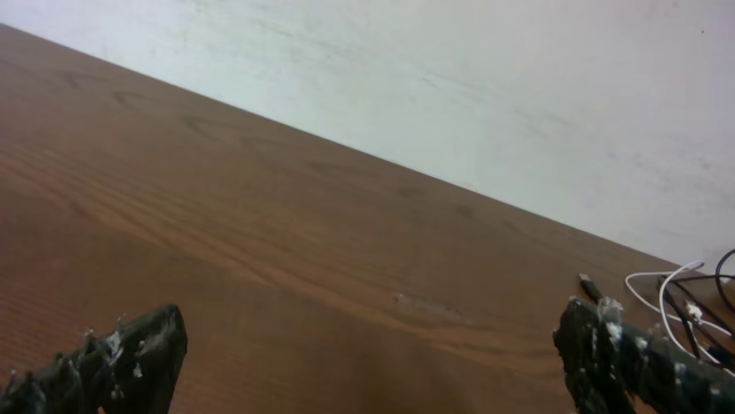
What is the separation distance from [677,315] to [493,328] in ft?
0.979

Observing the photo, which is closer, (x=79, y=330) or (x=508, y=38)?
(x=79, y=330)

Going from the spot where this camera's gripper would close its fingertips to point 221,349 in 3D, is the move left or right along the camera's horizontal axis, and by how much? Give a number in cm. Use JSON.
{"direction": "left", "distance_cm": 10.1}

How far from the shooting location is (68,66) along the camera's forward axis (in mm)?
577

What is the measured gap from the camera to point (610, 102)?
523 millimetres

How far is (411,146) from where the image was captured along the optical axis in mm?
609

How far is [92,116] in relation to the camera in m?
0.471

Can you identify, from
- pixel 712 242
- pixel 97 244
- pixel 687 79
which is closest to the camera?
pixel 97 244

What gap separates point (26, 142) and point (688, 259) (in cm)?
93.0

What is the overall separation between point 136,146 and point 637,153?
687 mm

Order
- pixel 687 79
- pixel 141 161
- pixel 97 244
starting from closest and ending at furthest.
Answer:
pixel 97 244 → pixel 141 161 → pixel 687 79

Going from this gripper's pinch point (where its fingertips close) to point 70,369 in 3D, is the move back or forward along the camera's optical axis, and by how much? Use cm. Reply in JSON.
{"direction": "back", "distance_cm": 3.1}

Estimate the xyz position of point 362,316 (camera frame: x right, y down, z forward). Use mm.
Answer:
(-1, 97, 324)

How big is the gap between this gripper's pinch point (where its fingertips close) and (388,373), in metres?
0.212

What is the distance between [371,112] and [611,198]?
1.324ft

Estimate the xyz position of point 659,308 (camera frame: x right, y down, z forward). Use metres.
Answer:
(0.380, 0.133, 0.474)

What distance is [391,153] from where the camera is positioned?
0.620 m

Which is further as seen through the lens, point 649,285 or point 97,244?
point 649,285

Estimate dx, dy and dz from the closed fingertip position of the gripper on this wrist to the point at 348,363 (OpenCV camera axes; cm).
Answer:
(-1.1, 8.5, 18.6)

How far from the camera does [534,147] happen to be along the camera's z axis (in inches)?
22.51

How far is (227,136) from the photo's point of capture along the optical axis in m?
0.532

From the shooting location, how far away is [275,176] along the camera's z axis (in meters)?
0.478

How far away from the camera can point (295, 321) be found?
300 mm

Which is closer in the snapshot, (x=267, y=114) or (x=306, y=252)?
(x=306, y=252)

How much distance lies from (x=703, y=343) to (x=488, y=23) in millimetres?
476

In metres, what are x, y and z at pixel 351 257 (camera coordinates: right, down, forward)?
(-0.012, 0.054, 0.388)

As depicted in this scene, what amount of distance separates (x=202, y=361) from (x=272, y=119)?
0.458 metres
